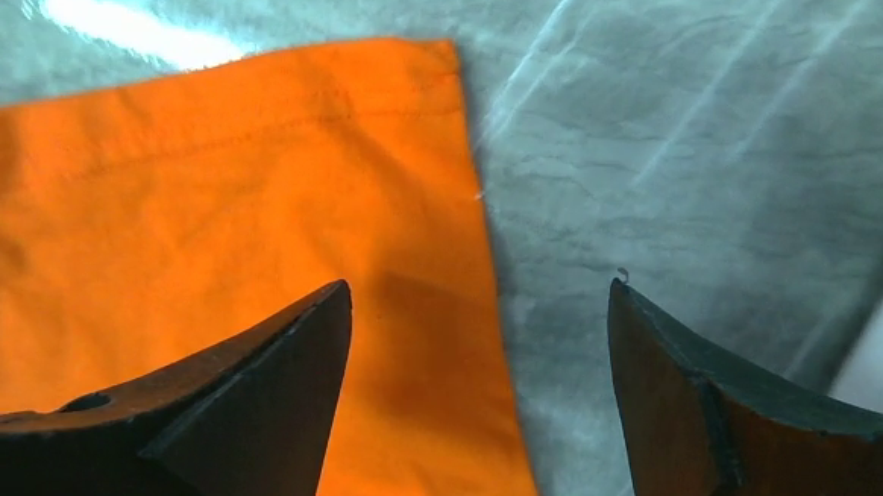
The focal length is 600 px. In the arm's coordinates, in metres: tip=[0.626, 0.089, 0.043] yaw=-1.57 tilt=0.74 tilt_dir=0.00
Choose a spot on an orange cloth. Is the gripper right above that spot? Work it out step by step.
Orange cloth: at (173, 207)
Where the gripper would land: (478, 282)
Offset right in the image ~ -0.083 m
Offset up in the image ~ 0.021 m
Image right, in the arm's axes = (cos(yaw), sin(yaw)) = (cos(-1.57), sin(-1.57)) = (0.001, -1.000)
Image up, in the arm's axes = (-sin(yaw), cos(yaw)) = (1.000, 0.001)
Move = offset right * image right + offset up * image up = -0.083 * (0.001, -1.000) + 0.021 * (1.000, 0.001) = (0.021, 0.083) m
New position = tip + move = (0.626, 0.089) + (0.021, 0.083) = (0.647, 0.172) m
Length of the move = sqrt(0.021**2 + 0.083**2) = 0.086 m
Lined up (within 0.02 m)? 0.086 >= 0.02, so no
